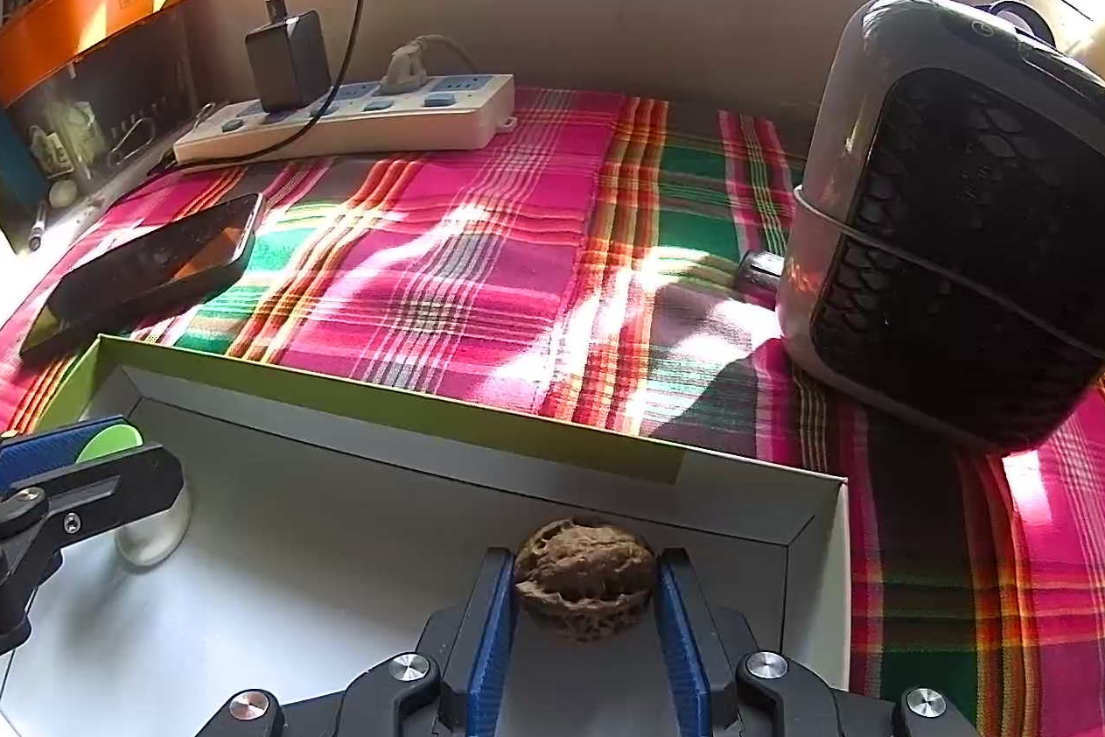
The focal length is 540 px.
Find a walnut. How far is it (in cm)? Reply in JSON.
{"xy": [586, 574], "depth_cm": 10.5}
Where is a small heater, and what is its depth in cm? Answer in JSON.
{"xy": [989, 211], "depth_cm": 9.8}
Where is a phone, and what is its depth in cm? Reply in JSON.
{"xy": [192, 258], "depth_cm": 20.0}
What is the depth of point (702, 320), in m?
0.189
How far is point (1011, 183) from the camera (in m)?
0.089
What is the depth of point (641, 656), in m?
0.120
